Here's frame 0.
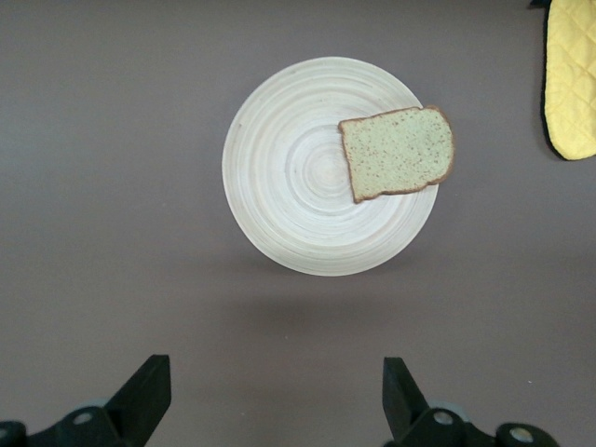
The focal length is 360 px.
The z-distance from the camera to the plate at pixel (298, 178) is 52.8 centimetres.
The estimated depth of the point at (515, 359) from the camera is 54.7 centimetres.
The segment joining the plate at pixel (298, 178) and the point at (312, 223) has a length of 6.8 centimetres.
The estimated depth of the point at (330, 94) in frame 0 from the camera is 51.9 centimetres.
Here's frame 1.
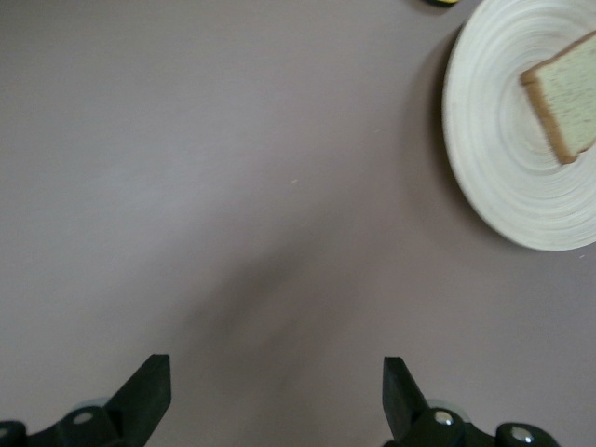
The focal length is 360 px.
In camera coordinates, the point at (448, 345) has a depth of 39.7 centimetres.
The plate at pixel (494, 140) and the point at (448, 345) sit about 23.1 centimetres from each other.
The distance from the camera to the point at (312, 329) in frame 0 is 55.6 centimetres.
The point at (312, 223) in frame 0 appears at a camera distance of 53.2 centimetres.
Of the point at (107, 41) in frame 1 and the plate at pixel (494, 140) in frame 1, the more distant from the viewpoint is the plate at pixel (494, 140) in frame 1.
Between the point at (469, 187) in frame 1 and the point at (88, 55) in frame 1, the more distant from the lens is the point at (469, 187) in frame 1.
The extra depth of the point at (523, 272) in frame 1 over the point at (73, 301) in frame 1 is 12.0 centimetres.
